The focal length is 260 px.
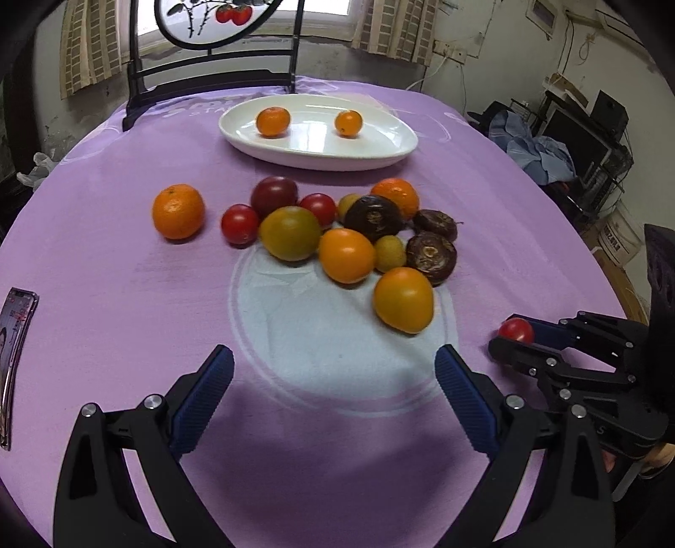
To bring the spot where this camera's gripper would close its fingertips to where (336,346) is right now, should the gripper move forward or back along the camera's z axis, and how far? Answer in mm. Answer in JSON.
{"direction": "forward", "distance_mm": 19}

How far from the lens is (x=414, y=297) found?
0.144 m

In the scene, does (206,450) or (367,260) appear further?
(367,260)

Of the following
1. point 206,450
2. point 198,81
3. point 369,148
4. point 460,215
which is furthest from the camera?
point 198,81

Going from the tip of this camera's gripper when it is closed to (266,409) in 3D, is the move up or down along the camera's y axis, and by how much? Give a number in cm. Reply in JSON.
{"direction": "down", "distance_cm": 3.5}

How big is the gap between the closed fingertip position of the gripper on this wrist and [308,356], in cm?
2.2

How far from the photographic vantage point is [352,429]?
0.121 meters

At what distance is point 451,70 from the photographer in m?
0.879

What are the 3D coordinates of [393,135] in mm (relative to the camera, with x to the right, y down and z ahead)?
(87, -205, 329)

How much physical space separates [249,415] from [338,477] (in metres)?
0.057

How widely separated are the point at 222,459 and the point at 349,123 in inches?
14.33

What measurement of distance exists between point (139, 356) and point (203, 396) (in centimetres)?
8.6

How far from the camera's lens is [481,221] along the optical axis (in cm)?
25.7

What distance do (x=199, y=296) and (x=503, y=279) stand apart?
0.254 m

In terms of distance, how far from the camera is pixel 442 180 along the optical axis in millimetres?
295

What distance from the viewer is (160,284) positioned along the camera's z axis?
155 millimetres

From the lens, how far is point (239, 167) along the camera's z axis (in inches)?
9.74

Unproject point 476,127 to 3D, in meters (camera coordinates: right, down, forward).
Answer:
(0.755, -0.791, 1.049)

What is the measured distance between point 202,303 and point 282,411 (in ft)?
0.279

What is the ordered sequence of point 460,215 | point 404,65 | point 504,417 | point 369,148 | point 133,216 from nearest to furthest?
point 504,417 < point 133,216 < point 460,215 < point 369,148 < point 404,65

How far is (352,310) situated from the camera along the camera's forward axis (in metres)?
0.166

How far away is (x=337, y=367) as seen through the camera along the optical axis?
14.2cm

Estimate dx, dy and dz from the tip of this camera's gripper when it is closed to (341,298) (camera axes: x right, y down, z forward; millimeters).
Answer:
(6, -21, 41)

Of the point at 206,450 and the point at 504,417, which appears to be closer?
the point at 504,417

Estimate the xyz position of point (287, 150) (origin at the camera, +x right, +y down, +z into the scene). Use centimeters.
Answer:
(-4.1, -11.3, 20.9)

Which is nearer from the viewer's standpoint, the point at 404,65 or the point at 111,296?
the point at 111,296

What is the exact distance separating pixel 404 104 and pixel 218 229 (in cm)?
51.2
